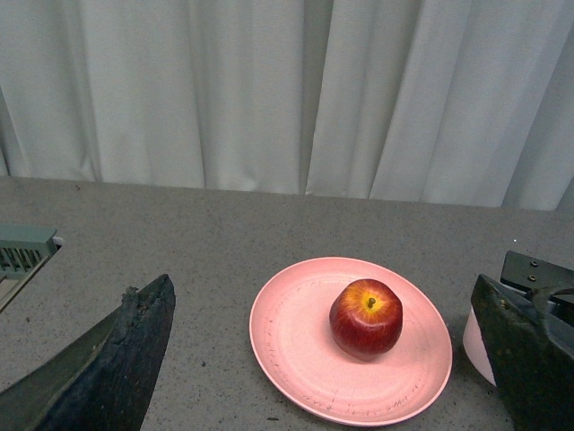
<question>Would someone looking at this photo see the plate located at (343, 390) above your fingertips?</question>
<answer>No.</answer>
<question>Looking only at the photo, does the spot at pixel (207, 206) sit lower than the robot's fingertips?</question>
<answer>No.</answer>
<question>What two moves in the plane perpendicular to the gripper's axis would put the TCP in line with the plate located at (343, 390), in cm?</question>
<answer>It's 4.9 cm to the right and 26.7 cm down in the gripper's frame.</answer>
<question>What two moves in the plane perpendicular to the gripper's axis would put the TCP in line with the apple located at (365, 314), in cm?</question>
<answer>Aligning the claw with the apple located at (365, 314) in gripper coordinates takes 7.1 cm to the right and 19.8 cm down.</answer>
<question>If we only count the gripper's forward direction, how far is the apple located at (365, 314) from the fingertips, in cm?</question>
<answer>18.9 cm from the fingertips.</answer>
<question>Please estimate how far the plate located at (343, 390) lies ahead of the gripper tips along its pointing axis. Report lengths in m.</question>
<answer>0.152 m more.</answer>
